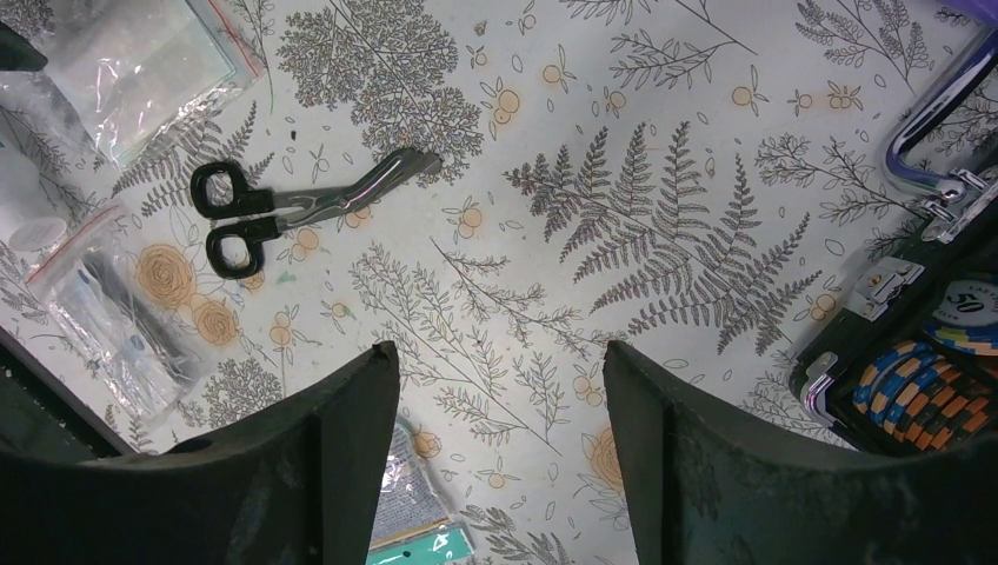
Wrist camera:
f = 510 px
Prompt: Is the scissors seen at [324, 203] leftwards compared to the claw?
Response: Yes

Prompt: Going 25 cm along the direction the fingers point: short of the scissors seen at [324, 203] still?
Response: No

